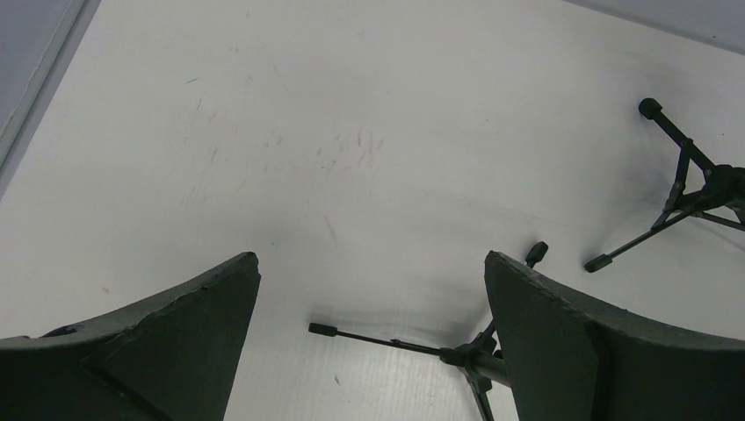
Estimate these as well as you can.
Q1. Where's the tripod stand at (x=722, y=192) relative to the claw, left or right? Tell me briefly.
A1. Confirmed: right.

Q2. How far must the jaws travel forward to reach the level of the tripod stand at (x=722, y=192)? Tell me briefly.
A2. 13.0 centimeters or so.

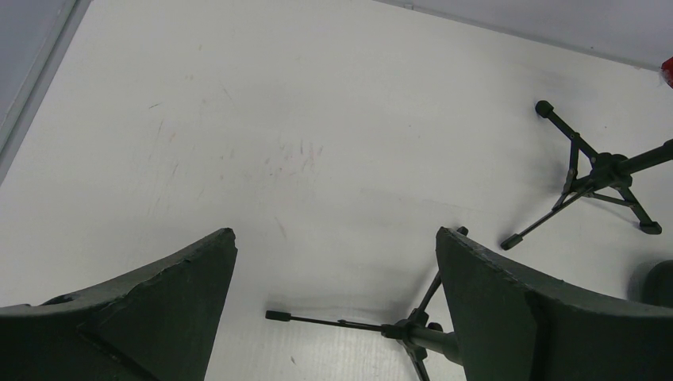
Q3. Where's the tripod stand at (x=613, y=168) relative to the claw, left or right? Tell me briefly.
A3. Confirmed: right.

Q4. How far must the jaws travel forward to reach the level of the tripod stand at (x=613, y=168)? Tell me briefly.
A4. 14.7 centimeters or so.

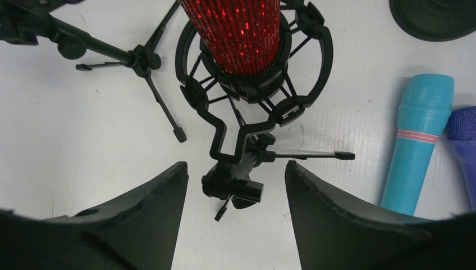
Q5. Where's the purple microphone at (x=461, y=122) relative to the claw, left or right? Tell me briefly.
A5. Confirmed: right.

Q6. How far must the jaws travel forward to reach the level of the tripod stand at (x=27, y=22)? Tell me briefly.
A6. 10.1 centimeters or so.

